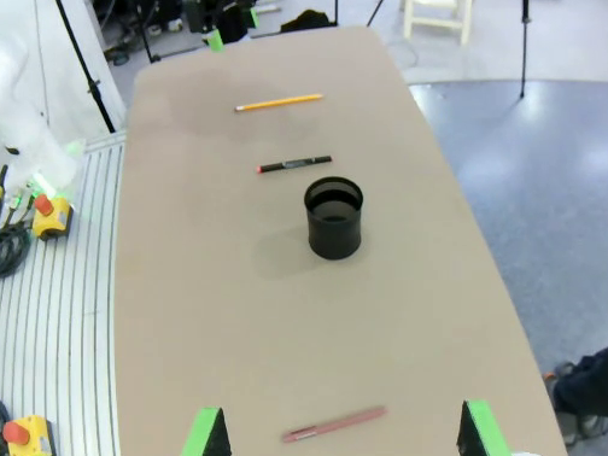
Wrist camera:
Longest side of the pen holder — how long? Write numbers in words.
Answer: five inches
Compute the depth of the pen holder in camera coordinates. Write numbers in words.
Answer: twenty-five inches
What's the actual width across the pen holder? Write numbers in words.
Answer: three inches
